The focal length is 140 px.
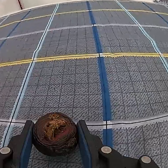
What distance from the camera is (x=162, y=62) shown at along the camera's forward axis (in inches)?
7.20

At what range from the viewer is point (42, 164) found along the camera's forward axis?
0.10 m

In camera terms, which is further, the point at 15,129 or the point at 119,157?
the point at 15,129

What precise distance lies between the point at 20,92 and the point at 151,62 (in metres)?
0.19

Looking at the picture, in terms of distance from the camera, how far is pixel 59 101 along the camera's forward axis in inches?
5.90

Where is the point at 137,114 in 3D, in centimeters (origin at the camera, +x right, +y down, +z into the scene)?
(5.7, 3.0, 13.3)

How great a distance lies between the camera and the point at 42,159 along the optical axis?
106mm

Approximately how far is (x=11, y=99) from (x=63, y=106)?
0.07 meters

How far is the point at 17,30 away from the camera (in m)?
0.30

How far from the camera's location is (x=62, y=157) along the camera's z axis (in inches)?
4.25

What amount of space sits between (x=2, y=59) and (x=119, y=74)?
203 millimetres

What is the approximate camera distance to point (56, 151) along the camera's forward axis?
0.09m

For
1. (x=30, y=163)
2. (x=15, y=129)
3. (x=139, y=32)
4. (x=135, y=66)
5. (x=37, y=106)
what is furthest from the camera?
(x=139, y=32)

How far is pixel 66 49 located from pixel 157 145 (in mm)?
186

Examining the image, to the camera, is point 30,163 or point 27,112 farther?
point 27,112

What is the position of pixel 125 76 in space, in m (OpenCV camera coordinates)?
(0.053, -0.009, 0.168)

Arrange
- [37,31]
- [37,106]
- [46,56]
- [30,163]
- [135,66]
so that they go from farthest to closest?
1. [37,31]
2. [46,56]
3. [135,66]
4. [37,106]
5. [30,163]

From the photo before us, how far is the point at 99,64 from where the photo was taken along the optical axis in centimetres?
18.6

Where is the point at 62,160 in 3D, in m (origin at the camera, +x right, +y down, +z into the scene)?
(-0.016, 0.067, 0.106)

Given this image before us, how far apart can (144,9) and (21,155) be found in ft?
1.49

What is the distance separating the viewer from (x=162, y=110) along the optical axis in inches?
5.20

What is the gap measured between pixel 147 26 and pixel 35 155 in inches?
12.31

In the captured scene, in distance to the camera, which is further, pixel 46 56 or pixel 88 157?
pixel 46 56
